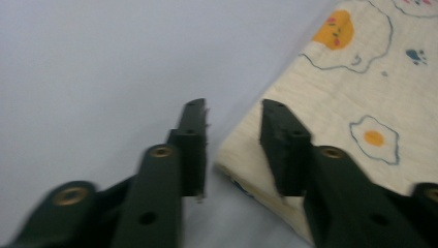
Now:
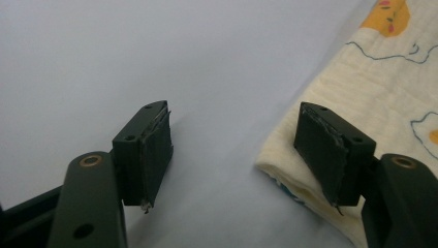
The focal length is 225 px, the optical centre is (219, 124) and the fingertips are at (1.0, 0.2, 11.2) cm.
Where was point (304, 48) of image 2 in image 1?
[266, 59]
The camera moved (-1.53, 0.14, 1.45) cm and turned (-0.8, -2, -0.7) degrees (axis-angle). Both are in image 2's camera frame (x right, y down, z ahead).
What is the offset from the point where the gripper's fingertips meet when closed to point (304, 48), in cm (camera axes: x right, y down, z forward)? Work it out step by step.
In image 1: (266, 59)
Lens distortion: small
With the camera's turn undone = (266, 59) rotated by (0.8, 2, 0.7) degrees = (275, 56)
Shift in x = 275 - 304 = -29 px
Pixels from centre = 275 - 219 = 56 px
Depth = (focal length · move right - pixels from centre · move ahead) / shift = (225 · (-1.53) - 56 · 1.45) / (-29) = (-344.25 - 81.2) / (-29) = -425.45 / (-29) = 14.7 cm
Right of the camera = (x - centre x) · depth / focal length = (304 - 219) · 14.7 / 225 = 5.6 cm
Down from the camera = (y - centre y) · depth / focal length = (48 - 124) · 14.7 / 225 = -5.0 cm
From the fingertips = (right, down, depth) - fingertips = (5.6, -5.0, 14.7) - (1.0, 0.2, 11.2) = (4.6, -5.2, 3.5) cm
If I closed now, would that point be between the fingertips? no
